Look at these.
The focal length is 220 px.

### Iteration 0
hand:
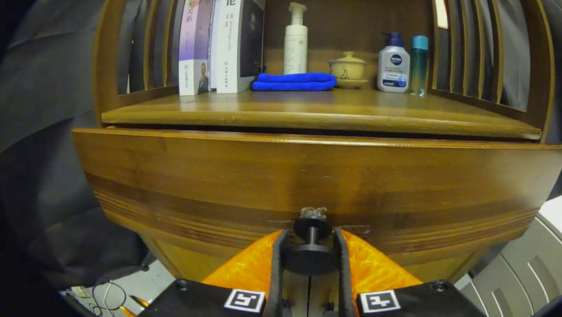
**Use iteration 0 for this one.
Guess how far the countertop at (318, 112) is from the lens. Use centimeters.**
about 16.4 cm

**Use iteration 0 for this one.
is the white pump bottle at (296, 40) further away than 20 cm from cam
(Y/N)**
Y


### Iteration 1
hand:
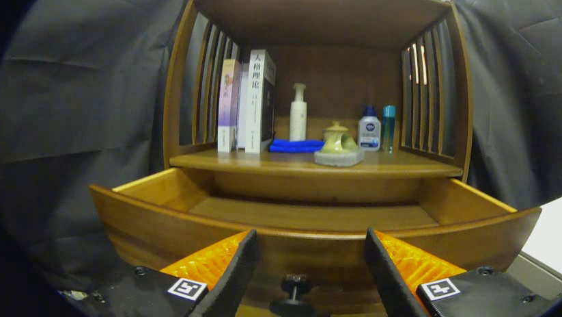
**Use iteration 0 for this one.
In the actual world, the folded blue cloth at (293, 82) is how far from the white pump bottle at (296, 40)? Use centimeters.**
about 10.6 cm

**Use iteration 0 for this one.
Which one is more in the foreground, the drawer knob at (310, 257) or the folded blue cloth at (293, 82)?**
the drawer knob

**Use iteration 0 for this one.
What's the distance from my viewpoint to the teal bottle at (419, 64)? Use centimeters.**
about 33.6 cm

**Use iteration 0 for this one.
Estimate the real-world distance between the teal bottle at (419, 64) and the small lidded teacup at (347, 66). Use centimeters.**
about 14.9 cm

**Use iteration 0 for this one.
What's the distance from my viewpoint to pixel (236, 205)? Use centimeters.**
about 17.5 cm

